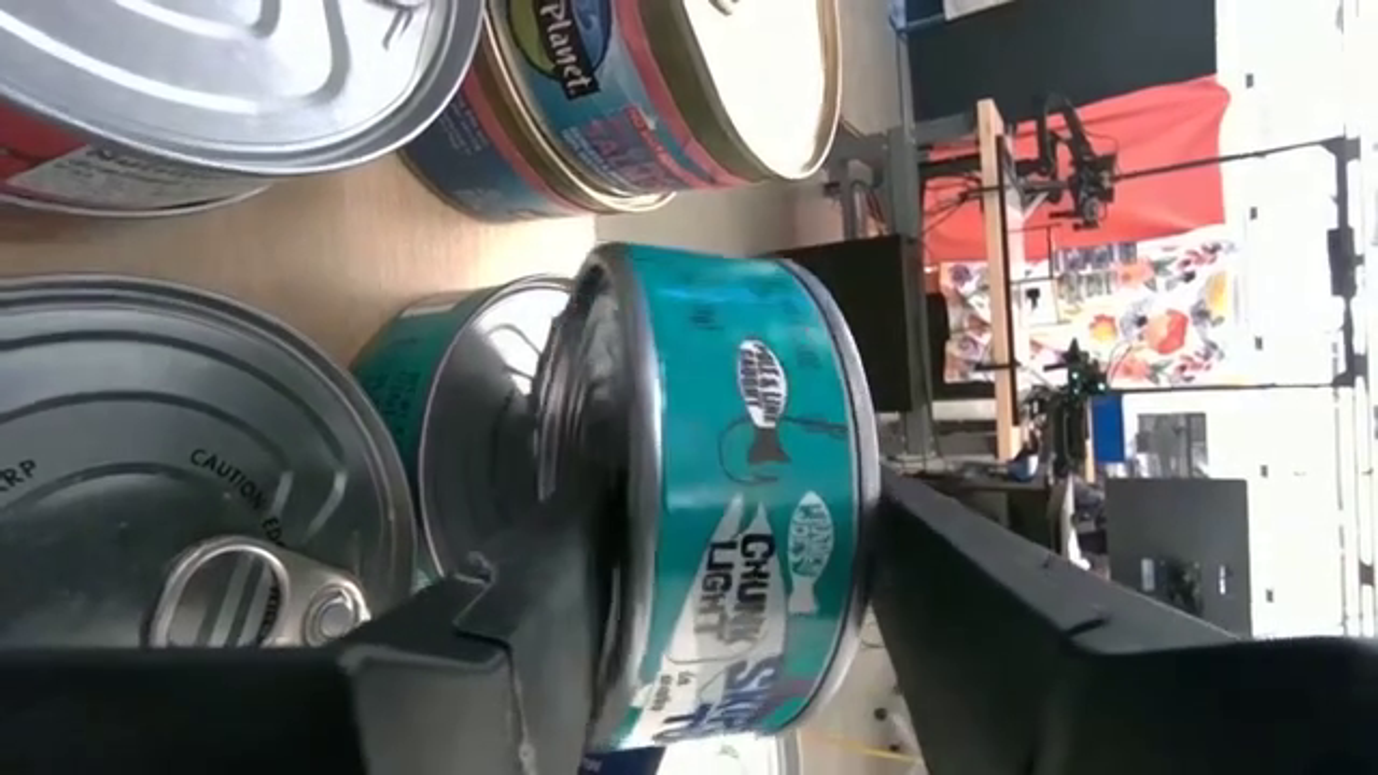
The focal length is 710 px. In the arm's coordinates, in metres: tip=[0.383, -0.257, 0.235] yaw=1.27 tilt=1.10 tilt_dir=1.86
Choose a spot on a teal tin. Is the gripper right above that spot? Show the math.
Teal tin: at (733, 496)
Spot straight below the gripper: (480, 499)
Gap right in the image ~ -0.022 m (as if seen from straight overhead; perspective puts the point's pixel right of the landing spot)
Gap up in the image ~ 0.000 m
Image right, in the arm's axes = (cos(yaw), sin(yaw)) = (cos(1.27), sin(1.27)) = (0.296, 0.955)
Image up, in the arm's axes = (-sin(yaw), cos(yaw)) = (-0.955, 0.296)
Move = gap right * image right + gap up * image up = -0.022 * (0.296, 0.955) + 0.000 * (-0.955, 0.296) = (-0.007, -0.021) m
Target = tip + move = (0.383, -0.257) + (-0.007, -0.021) = (0.376, -0.278) m
Distance to move = sqrt((-0.007)**2 + (-0.021)**2) = 0.022 m
Lined up (within 0.02 m)? 0.022 >= 0.02, so no
